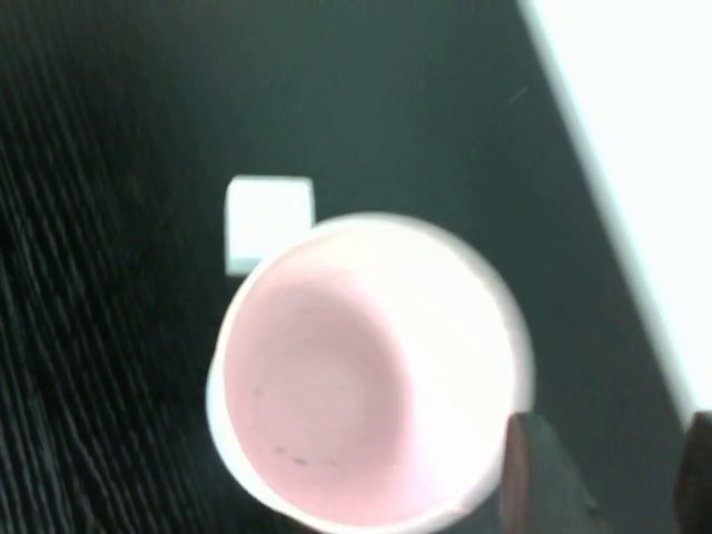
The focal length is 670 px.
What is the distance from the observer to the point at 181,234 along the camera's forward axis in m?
0.34

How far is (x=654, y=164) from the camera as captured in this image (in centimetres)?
43.4

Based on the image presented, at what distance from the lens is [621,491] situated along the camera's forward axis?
1.245 ft

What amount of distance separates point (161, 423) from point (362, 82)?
22.5 cm

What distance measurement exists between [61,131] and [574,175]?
30.1 centimetres

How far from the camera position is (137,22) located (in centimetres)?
36.6

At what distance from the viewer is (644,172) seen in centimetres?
43.5

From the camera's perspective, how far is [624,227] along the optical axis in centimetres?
42.9

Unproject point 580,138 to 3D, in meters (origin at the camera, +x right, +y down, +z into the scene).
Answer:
(0.151, -0.088, 0.438)

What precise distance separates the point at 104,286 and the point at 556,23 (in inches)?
13.36

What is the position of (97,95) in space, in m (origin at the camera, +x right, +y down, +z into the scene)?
(-0.131, -0.095, 0.357)

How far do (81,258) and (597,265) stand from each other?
29.6 centimetres

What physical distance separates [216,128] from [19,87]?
0.328 feet

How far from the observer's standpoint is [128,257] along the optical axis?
0.34 m

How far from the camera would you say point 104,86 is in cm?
35.9

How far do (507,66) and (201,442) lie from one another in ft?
0.98

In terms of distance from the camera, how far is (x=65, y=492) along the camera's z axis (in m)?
0.30

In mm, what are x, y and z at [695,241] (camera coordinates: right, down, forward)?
(215, -20, 419)

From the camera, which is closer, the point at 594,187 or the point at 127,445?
the point at 127,445
